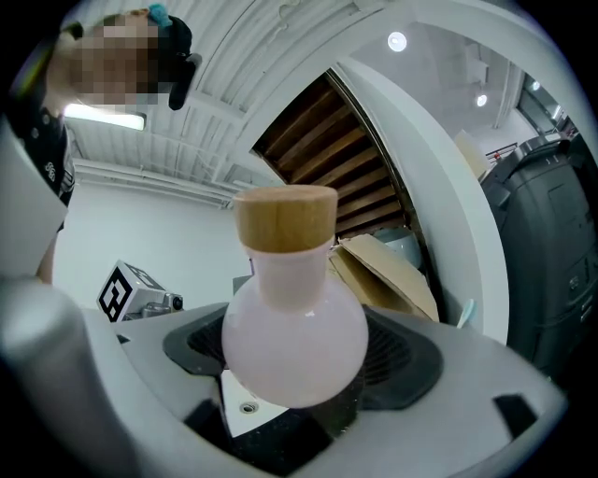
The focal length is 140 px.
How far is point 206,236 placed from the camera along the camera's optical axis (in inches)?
86.63

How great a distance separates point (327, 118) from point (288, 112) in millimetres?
472

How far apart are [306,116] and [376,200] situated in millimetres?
1417

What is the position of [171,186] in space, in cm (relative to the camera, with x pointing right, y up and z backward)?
(-193.3, 73.5, -163.3)

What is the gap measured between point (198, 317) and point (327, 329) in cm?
7.5

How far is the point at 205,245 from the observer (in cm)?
213.4

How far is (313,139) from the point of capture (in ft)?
4.871

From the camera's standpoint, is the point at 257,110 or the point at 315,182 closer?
the point at 257,110

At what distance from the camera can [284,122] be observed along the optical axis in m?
1.485

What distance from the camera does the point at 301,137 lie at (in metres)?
1.593

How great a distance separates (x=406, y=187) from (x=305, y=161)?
5.117 feet

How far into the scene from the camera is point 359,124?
128.8cm

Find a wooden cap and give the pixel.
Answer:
(286,221)

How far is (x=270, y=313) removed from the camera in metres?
0.070

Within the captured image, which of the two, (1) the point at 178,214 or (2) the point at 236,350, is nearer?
(2) the point at 236,350

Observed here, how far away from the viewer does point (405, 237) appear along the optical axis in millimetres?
1073

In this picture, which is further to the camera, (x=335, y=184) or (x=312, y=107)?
(x=335, y=184)

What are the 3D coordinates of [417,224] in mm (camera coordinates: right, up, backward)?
(1693, 147, -1678)
